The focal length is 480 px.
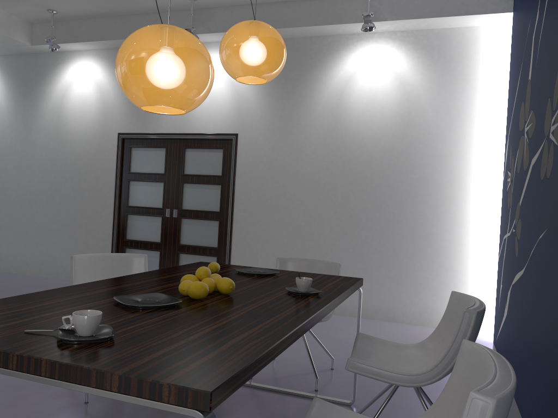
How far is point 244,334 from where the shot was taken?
153 cm

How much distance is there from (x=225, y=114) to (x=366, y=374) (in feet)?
14.4

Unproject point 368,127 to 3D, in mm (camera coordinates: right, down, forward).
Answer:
(1002, -911, 5403)

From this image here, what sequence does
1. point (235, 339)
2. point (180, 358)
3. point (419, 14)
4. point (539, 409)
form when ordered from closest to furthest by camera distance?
point (180, 358)
point (235, 339)
point (539, 409)
point (419, 14)

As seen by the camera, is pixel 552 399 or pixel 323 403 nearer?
pixel 323 403

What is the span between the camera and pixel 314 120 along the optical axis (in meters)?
5.61

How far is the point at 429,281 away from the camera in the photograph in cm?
517

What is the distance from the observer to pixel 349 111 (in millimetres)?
5479

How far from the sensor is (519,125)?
3796 millimetres

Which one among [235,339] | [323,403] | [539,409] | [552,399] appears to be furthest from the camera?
[539,409]

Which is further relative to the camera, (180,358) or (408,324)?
(408,324)

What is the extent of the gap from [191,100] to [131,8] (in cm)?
486

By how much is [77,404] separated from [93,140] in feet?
15.1

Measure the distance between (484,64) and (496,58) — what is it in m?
0.12

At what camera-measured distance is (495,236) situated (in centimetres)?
496

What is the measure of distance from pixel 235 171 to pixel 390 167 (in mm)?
1857

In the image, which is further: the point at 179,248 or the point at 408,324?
the point at 179,248

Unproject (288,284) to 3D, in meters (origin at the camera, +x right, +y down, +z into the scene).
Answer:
(0.05, 0.40, 2.56)

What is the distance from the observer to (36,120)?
6958 millimetres

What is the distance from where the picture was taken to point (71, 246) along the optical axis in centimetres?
672

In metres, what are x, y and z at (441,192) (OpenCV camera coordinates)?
(1.73, -0.17, 5.14)

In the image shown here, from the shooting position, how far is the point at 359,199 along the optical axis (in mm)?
5423

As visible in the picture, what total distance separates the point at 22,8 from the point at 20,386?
5.06 metres
